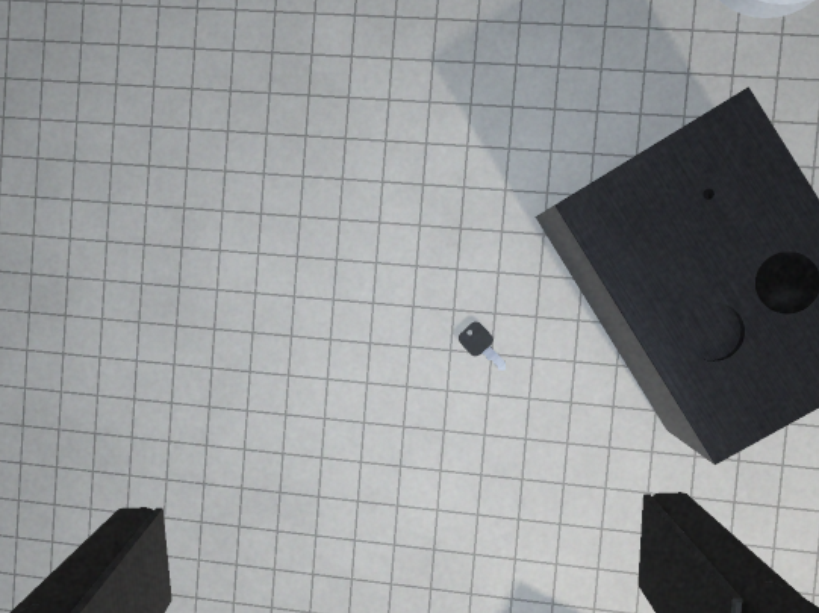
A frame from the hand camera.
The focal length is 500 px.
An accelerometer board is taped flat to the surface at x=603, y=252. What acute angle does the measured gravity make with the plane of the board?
About 90 degrees.

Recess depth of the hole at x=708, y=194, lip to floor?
About 0.2 inches.

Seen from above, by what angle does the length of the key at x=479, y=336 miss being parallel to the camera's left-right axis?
About 47 degrees.

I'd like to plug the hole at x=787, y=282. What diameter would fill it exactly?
About 1.4 inches.

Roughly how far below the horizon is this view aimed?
About 84 degrees.

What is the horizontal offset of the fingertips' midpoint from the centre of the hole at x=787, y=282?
About 7.9 inches.

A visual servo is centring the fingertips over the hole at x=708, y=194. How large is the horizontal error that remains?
About 7.1 inches.

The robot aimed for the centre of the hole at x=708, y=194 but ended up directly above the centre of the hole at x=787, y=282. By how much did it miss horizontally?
About 2.6 inches.

